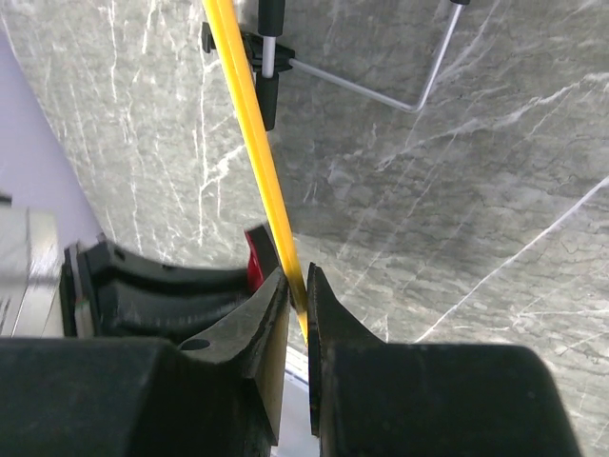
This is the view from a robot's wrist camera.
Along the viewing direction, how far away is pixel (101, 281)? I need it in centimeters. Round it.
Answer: about 19 cm
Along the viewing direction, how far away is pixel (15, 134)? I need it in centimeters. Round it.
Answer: about 57 cm
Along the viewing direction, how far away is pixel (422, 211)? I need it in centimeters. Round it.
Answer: about 28 cm
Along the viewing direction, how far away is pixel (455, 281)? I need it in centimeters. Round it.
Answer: about 29 cm
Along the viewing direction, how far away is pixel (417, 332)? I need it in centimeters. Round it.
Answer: about 35 cm
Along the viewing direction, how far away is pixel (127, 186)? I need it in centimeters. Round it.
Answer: about 54 cm
